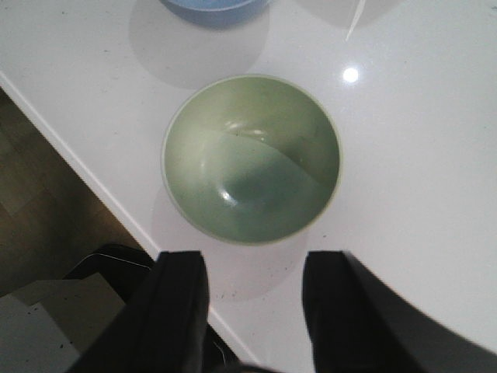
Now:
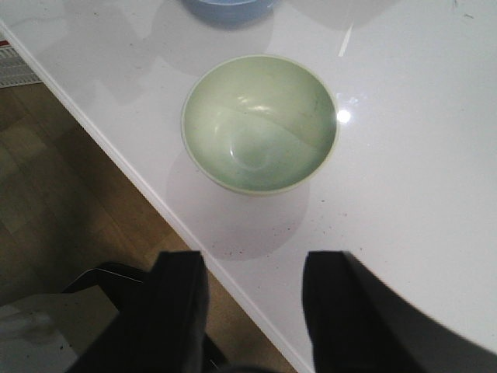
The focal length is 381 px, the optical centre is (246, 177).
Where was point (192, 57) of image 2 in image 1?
[176, 65]
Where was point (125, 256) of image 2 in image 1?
[126, 236]
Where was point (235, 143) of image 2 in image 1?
[227, 172]
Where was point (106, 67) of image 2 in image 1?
[80, 78]
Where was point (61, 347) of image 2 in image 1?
[61, 346]
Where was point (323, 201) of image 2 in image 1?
[324, 235]
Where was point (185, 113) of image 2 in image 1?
[166, 150]
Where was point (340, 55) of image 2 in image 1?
[345, 59]
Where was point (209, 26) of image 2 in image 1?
[195, 25]
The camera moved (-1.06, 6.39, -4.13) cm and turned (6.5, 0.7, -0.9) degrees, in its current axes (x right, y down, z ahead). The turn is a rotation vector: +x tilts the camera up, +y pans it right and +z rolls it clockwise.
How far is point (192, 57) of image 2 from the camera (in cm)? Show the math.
Match in image 1: (176, 65)
Lens distortion: small
With the camera's turn undone = (176, 65) rotated by (-6.5, -0.7, 0.9) degrees = (174, 109)
Parallax in y = 109 − 57 = 52 px
Pixels from centre = 109 − 177 = -68 px
Depth = (focal length × move down − pixels from centre × move ahead) ÷ parallax = (381 × 6.39 − (-68) × (-4.13)) ÷ 52 = (2434.59 − 280.84) ÷ 52 = 2153.75 ÷ 52 = 41.4 cm
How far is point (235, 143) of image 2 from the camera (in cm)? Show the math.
Match in image 1: (227, 172)
Lens distortion: small
With the camera's turn undone = (227, 172) rotated by (-6.5, -0.7, 0.9) degrees = (222, 215)
Parallax in y = 215 − 143 = 72 px
Pixels from centre = 215 − 177 = 38 px
Depth = (focal length × move down − pixels from centre × move ahead) ÷ parallax = (381 × 6.39 − 38 × (-4.13)) ÷ 72 = (2434.59 − (-156.94)) ÷ 72 = 2591.53 ÷ 72 = 36.0 cm
